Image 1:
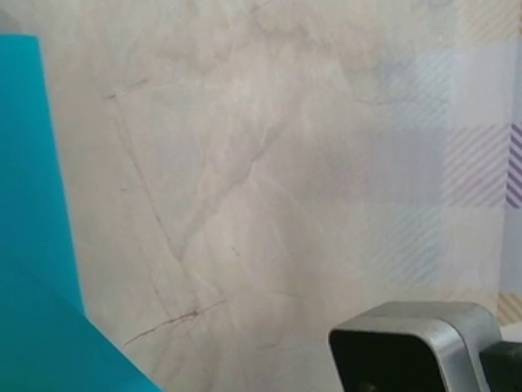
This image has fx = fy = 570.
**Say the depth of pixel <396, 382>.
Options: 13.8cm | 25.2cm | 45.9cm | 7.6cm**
13.8cm

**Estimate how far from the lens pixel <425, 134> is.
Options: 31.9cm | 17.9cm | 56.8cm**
31.9cm

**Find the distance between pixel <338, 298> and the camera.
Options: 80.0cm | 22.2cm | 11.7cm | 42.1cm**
22.2cm

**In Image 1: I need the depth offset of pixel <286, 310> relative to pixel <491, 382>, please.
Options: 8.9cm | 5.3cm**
5.3cm

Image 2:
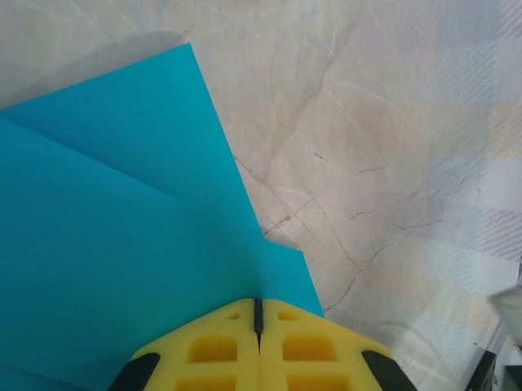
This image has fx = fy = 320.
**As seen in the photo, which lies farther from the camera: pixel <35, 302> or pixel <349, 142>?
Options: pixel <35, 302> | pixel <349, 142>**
pixel <349, 142>

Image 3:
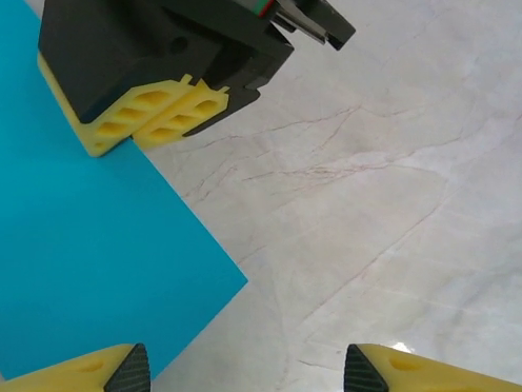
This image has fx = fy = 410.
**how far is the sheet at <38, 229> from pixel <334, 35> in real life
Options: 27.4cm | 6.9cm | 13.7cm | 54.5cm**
13.7cm

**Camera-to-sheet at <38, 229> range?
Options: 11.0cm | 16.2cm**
16.2cm

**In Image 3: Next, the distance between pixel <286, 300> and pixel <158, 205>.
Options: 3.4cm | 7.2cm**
7.2cm

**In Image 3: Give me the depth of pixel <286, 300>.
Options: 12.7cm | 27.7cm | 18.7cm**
18.7cm

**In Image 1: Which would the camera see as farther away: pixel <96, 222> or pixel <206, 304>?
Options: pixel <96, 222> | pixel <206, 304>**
pixel <206, 304>

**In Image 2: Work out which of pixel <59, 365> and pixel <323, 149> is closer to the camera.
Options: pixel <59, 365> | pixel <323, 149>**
pixel <59, 365>

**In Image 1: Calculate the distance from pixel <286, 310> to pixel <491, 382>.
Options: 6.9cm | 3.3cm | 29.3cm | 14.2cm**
6.9cm

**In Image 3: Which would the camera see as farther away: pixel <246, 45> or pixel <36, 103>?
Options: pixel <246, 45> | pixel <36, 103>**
pixel <36, 103>

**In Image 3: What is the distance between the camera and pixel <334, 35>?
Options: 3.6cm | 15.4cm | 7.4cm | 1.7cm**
15.4cm

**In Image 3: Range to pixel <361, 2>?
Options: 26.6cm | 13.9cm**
26.6cm

